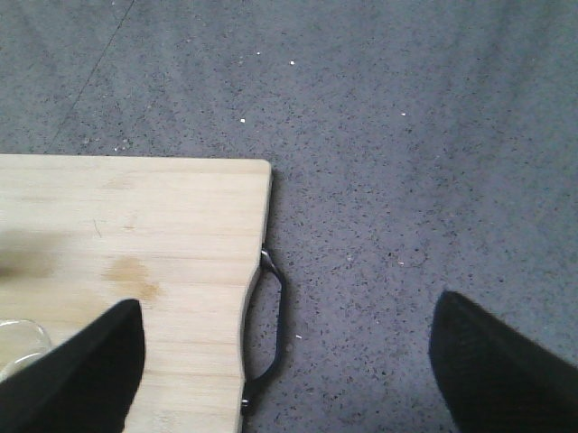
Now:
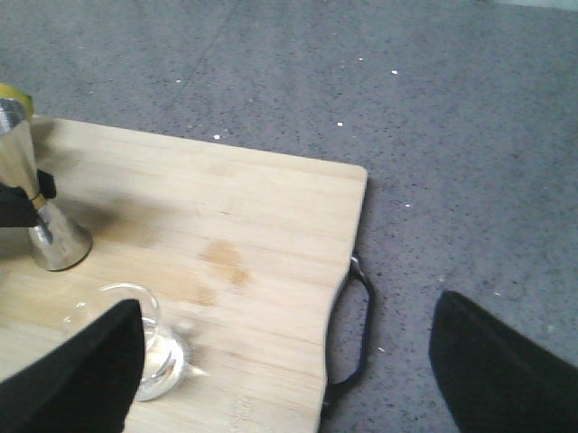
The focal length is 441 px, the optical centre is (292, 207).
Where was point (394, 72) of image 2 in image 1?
[291, 63]
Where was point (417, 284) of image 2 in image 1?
[328, 267]
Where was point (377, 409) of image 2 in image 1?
[298, 396]
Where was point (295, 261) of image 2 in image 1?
[205, 264]
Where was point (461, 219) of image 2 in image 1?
[365, 198]
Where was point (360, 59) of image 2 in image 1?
[258, 53]
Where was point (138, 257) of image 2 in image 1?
[38, 287]
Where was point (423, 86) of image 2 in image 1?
[319, 73]
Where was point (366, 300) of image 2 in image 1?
[279, 291]
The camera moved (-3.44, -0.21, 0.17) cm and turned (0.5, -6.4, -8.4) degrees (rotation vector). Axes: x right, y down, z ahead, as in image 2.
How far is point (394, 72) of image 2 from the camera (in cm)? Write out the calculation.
In image 1: (291, 63)
Lens distortion: small
Corrected for the turn = (291, 63) rotated by (-0.5, 6.4, 8.4) degrees = (361, 71)
Shift in x = 361 - 394 = -33 px
Pixels from centre = 361 - 292 = 69 px
Depth = (focal length · move right - pixels from centre · move ahead) / shift = (441 · (-3.44) - 69 · 0.17) / (-33) = (-1517.04 - 11.73) / (-33) = -1528.77 / (-33) = 46.3 cm
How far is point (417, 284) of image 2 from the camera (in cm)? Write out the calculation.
In image 1: (328, 267)
Lens distortion: small
Corrected for the turn = (328, 267) rotated by (-0.5, 6.4, 8.4) degrees = (368, 280)
Shift in x = 368 - 417 = -49 px
Pixels from centre = 368 - 292 = 76 px
Depth = (focal length · move right - pixels from centre · move ahead) / shift = (441 · (-3.44) - 76 · 0.17) / (-49) = (-1517.04 - 12.92) / (-49) = -1529.96 / (-49) = 31.2 cm
